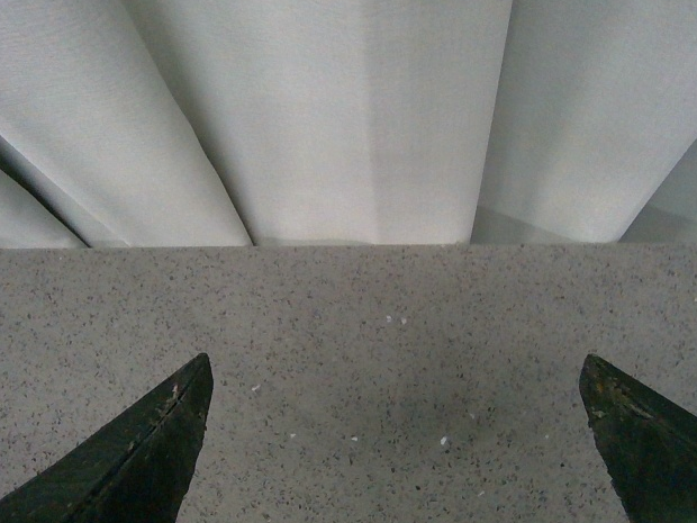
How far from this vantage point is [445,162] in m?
0.249

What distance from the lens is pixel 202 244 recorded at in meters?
0.341

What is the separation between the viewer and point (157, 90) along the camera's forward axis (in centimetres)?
22.2

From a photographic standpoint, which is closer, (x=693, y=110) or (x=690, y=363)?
(x=693, y=110)

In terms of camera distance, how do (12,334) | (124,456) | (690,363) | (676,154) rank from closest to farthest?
(124,456)
(676,154)
(690,363)
(12,334)

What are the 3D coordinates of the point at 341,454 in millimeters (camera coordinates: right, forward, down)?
(-4, 262, 114)

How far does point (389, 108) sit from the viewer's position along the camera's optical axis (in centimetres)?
20.6

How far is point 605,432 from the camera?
0.091 m

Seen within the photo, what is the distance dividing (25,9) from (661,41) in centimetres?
25.7

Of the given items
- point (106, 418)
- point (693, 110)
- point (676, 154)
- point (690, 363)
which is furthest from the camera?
point (106, 418)

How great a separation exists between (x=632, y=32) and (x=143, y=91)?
0.225 m

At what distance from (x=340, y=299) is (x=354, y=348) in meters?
0.036

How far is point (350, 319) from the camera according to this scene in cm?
30.1

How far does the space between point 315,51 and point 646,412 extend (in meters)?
0.175

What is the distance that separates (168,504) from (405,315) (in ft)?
0.751

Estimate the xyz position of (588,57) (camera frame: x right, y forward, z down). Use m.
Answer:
(0.115, 0.212, -0.097)

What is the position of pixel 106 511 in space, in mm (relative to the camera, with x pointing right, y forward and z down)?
(-35, 63, 36)

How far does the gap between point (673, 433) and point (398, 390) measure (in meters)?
0.209

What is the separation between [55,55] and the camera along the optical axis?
0.610ft

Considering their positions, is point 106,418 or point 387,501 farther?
point 106,418

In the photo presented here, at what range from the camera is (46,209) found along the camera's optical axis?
1.094 feet

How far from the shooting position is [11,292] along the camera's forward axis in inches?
13.47

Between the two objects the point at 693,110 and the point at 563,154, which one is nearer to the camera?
the point at 693,110
